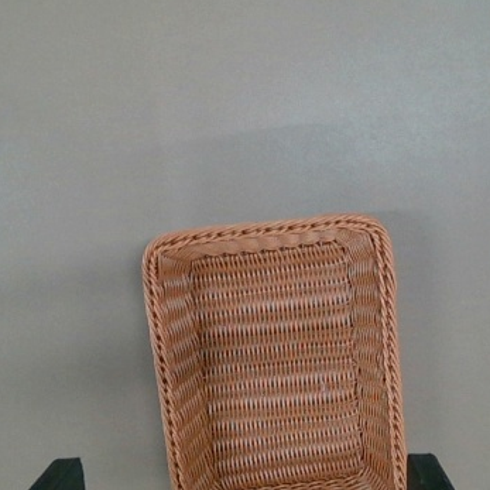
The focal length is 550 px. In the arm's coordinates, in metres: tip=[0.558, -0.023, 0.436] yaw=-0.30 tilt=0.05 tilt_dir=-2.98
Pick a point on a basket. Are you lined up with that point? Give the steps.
Basket: at (267, 229)
Where the gripper would land: (285, 267)
Error right in the picture ≈ -0.015 m
Error up in the picture ≈ 0.046 m
Picture right, in the arm's axes = (cos(yaw), sin(yaw)) = (cos(-0.30), sin(-0.30)) = (0.955, -0.296)
Picture up, in the arm's axes = (-sin(yaw), cos(yaw)) = (0.296, 0.955)
Move = error right * picture right + error up * picture up = -0.015 * (0.955, -0.296) + 0.046 * (0.296, 0.955) = (-0.001, 0.048) m
New position = tip + move = (0.558, -0.023) + (-0.001, 0.048) = (0.557, 0.025) m
Distance to move = sqrt((-0.001)^2 + 0.048^2) = 0.048 m
Lined up (within 0.02 m)? 0.048 >= 0.02, so no
